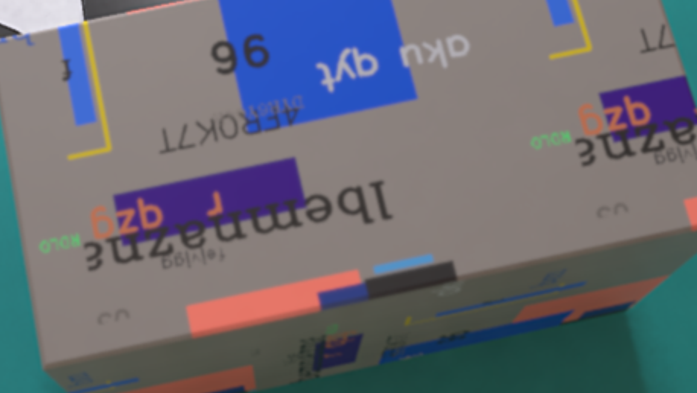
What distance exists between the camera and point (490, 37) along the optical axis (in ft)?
0.794

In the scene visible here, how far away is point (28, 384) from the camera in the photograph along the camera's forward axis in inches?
11.60

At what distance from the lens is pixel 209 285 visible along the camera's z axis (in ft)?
0.739

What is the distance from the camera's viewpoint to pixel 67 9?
28.09 inches

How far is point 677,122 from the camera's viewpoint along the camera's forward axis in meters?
0.239

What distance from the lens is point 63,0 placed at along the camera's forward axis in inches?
28.15

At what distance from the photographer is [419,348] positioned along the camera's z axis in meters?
0.290

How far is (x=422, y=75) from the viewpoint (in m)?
0.239
